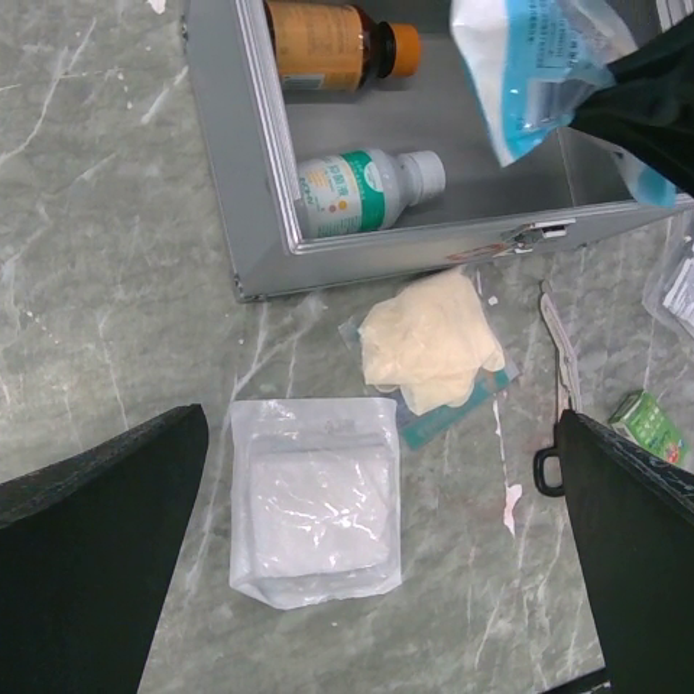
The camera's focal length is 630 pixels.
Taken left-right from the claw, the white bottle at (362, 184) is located 0.7 inches left.
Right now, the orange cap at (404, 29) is 11.2 inches from the gripper tips.
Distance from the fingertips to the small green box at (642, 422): 12.9 inches.
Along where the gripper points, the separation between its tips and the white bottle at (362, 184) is 7.5 inches.
